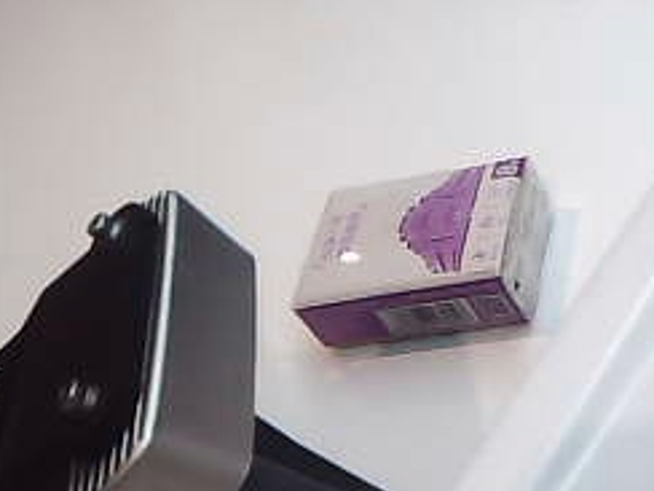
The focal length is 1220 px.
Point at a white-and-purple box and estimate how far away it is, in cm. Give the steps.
Location: (440, 250)
Edge pixels: (304, 270), (549, 235)
Span in pixels = √((549 − 304)² + (270 − 235)²) = 247 px
Actual span ≈ 8.1 cm
Depth = focal length × actual span ÷ span in pixels = 1220 × 8.1 ÷ 247 = 40.0 cm
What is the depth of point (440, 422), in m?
0.369
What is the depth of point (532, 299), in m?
0.385
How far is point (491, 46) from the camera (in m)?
0.501
